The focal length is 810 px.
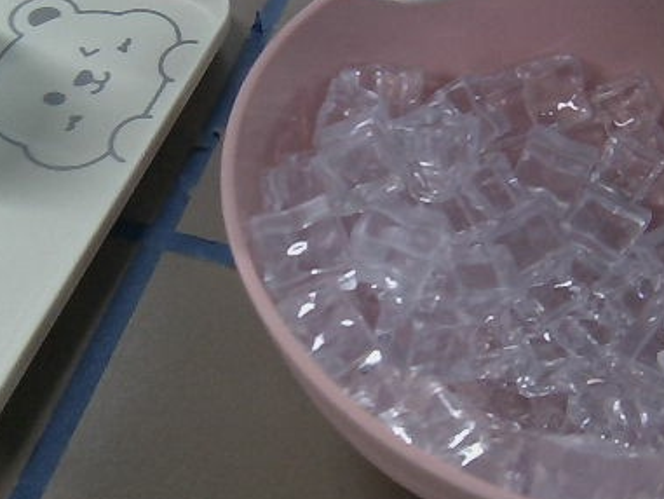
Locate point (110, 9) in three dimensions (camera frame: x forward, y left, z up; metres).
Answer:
(0.393, 0.105, 0.113)

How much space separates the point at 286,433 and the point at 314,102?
4.31 inches

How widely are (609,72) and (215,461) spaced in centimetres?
19.5

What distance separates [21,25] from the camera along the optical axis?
385 mm

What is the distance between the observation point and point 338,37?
0.26 m

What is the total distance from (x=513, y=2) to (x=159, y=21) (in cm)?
17.9

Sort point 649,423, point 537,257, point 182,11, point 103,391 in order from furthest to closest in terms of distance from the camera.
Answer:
point 182,11 → point 103,391 → point 537,257 → point 649,423

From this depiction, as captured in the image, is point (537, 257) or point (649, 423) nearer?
point (649, 423)

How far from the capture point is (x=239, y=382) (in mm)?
282

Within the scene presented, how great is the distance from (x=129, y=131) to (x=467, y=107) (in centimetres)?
15.0

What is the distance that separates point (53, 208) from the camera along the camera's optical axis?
0.32m

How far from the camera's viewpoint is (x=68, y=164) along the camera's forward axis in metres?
0.34

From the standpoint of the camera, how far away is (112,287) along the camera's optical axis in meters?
0.30

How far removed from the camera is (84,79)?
0.37 metres

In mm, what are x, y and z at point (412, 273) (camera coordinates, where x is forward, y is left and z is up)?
(234, -23, -7)

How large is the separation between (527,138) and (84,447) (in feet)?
0.59

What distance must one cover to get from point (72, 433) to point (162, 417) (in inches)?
1.18

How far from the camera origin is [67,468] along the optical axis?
263 mm

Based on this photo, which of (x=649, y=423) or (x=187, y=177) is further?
(x=187, y=177)

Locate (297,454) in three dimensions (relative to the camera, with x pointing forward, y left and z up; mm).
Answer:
(267, 12, -68)

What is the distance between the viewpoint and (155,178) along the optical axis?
0.34 metres

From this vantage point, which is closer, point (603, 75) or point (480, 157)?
point (480, 157)

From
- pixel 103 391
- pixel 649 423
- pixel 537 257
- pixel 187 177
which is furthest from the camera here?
pixel 187 177
